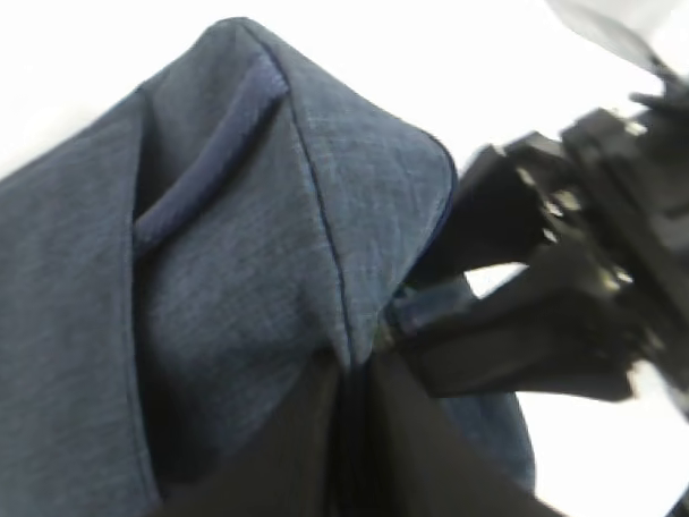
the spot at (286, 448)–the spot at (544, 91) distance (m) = 0.547
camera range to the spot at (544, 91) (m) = 0.549
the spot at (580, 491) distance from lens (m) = 0.436
